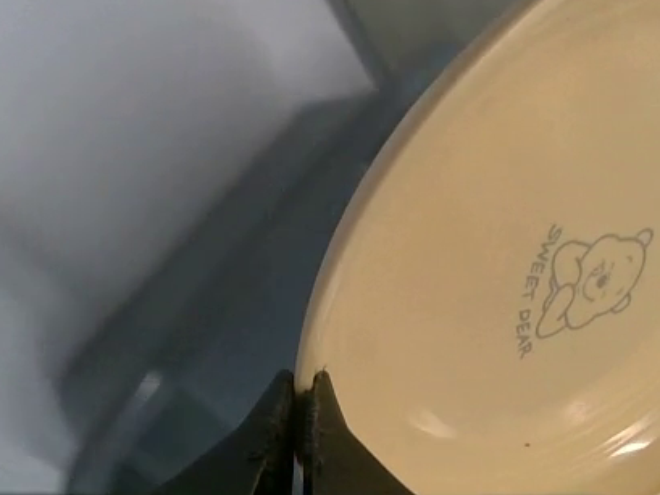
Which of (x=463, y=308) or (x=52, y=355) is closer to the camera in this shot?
(x=463, y=308)

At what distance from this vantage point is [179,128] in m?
0.446

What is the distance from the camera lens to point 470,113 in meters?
0.139

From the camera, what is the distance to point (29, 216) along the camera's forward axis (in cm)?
39.1

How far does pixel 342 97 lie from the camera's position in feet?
1.755

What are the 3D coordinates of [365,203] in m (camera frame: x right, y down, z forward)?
(0.007, -0.008, 0.128)

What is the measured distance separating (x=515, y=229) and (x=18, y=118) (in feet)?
1.064

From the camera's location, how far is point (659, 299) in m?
0.201

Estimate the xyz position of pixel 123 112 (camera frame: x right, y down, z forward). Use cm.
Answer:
(-13.4, -8.7, 41.9)

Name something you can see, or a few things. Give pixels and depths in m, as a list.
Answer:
- yellow-orange plate (602, 237): 0.177 m

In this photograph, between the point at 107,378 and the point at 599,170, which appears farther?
the point at 107,378

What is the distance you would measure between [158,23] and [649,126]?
0.345m

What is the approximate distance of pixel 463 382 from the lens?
0.181m

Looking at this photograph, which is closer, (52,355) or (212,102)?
(52,355)

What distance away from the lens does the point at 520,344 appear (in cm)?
18.3

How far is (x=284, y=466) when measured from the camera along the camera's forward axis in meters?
0.086

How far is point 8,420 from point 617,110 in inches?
15.61
